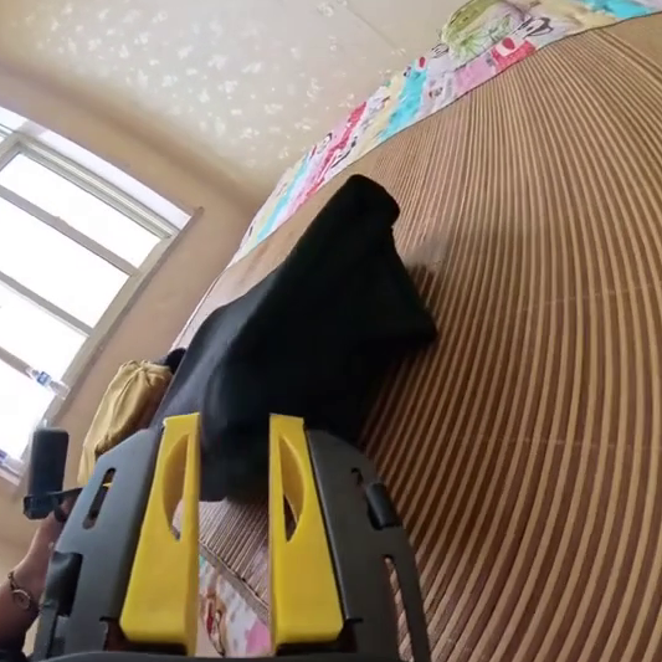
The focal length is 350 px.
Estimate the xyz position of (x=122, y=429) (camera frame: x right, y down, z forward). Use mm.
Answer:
(-412, 182, 585)

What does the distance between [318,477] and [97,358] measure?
6.087 ft

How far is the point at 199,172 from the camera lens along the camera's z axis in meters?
2.11

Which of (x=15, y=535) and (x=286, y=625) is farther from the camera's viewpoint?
(x=15, y=535)

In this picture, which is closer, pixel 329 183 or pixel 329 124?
pixel 329 183

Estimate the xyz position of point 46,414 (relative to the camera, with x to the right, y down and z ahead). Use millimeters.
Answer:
(-1472, 363, 1365)

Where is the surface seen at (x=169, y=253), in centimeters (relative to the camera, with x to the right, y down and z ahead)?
(-89.5, -48.5, 188.1)

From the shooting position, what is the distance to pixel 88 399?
144.1cm

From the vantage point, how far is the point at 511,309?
23.6cm

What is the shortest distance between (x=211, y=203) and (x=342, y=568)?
2349 mm

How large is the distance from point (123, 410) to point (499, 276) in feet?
2.29

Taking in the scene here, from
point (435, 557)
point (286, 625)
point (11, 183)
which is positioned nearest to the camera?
point (286, 625)

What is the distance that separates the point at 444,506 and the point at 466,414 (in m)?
0.06

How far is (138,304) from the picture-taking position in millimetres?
1709

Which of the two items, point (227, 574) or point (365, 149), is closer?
point (227, 574)

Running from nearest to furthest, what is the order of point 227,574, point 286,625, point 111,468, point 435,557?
point 286,625, point 111,468, point 435,557, point 227,574

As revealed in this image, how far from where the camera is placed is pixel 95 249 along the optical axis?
72.03 inches

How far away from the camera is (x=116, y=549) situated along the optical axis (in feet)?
0.17

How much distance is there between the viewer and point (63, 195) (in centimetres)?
179.8

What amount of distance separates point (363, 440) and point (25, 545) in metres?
1.96

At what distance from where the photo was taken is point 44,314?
1539mm

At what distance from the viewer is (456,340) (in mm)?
255

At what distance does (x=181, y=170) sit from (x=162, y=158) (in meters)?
0.16
